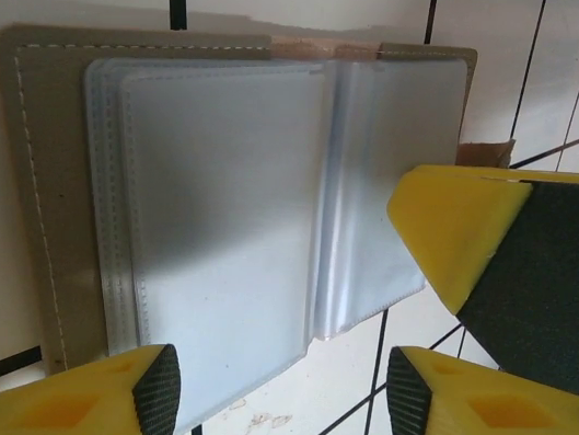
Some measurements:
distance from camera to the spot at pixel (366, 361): 0.202m
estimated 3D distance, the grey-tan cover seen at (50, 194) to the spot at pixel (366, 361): 0.163m
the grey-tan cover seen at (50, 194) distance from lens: 0.078m
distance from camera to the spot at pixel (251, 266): 0.115m
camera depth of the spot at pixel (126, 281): 0.093m
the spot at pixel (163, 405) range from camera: 0.084m
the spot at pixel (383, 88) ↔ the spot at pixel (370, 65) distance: 0.009m
